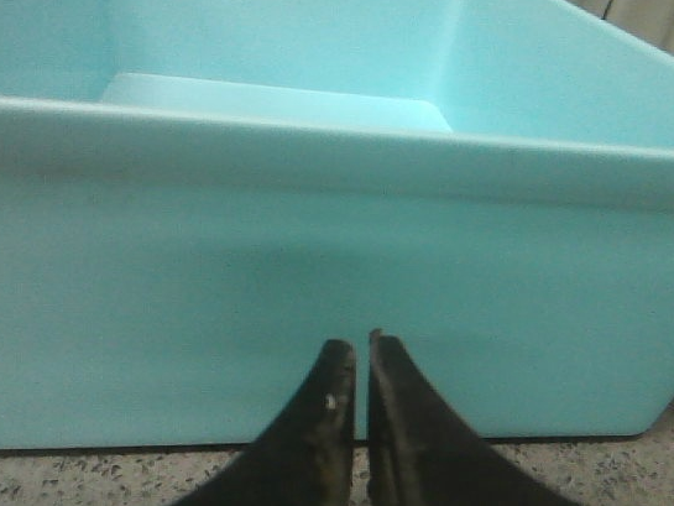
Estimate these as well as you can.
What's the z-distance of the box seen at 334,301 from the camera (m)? roughly 0.149m
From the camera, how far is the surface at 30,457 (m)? roughly 0.178m
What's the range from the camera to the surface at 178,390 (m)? roughly 0.164m
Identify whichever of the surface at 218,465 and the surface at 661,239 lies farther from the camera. the surface at 218,465
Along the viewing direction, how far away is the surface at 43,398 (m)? roughly 0.162m
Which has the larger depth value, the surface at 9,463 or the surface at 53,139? the surface at 9,463
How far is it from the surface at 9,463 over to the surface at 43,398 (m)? roughly 0.030m
